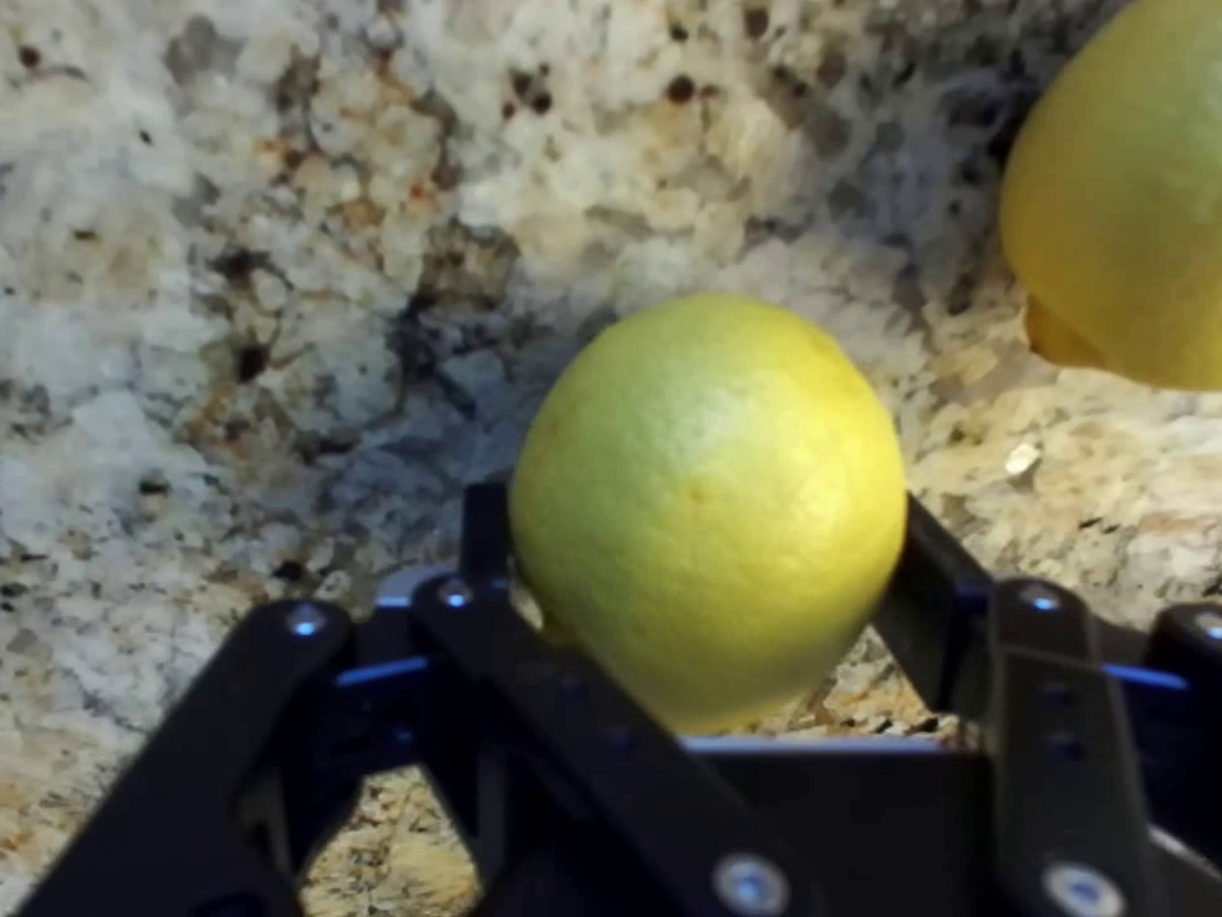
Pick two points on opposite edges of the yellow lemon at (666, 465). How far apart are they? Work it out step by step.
True span ≈ 5.9 cm
Edge pixels: (560, 377), (863, 628)
Span in pixels = √((863 − 560)² + (628 − 377)²) = 393 px
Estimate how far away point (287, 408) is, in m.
0.169
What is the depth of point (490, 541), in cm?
14.1
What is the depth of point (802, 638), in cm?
13.3
